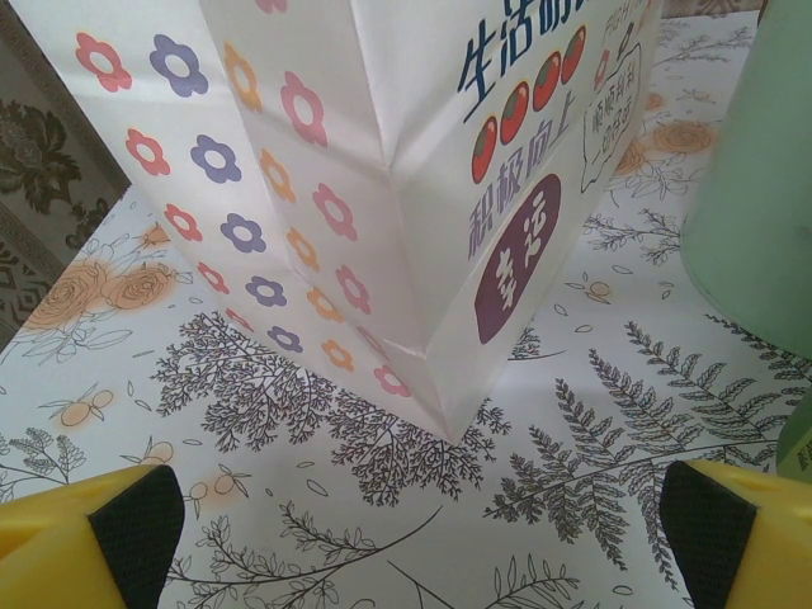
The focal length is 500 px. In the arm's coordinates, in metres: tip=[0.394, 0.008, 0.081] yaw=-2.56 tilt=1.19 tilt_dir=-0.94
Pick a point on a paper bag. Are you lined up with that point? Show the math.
Paper bag: at (382, 190)
Going straight down, the gripper lands at: (447, 575)
Offset right in the image ≈ -0.001 m
Offset up in the image ≈ 0.038 m
Image right, in the arm's axes = (cos(yaw), sin(yaw)) = (cos(-2.56), sin(-2.56)) = (-0.836, -0.549)
Image up, in the arm's axes = (-sin(yaw), cos(yaw)) = (0.549, -0.836)
Move = offset right · image right + offset up · image up = -0.001 · (-0.836, -0.549) + 0.038 · (0.549, -0.836) = (0.022, -0.031) m
Goal = tip + move = (0.394, 0.008) + (0.022, -0.031) = (0.416, -0.023) m
Distance to move = √(0.022² + (-0.031)²) = 0.038 m
Lined up (within 0.02 m)? 0.038 ≥ 0.02, so no
